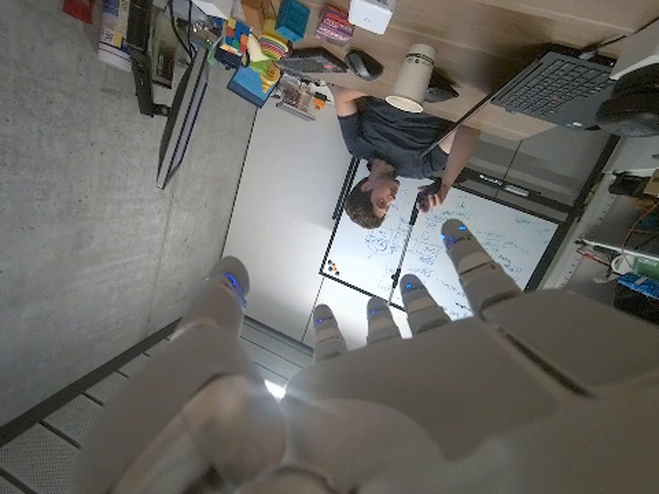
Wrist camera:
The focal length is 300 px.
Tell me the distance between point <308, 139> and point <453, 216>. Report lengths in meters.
1.13 meters
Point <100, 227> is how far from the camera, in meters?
1.26 meters
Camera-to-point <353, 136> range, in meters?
1.60 meters
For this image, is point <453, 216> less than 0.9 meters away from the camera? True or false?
False
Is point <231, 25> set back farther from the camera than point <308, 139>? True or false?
False
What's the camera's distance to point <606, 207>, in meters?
1.86 meters
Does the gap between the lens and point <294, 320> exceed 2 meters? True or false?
True
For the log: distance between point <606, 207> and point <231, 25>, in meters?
2.10 meters
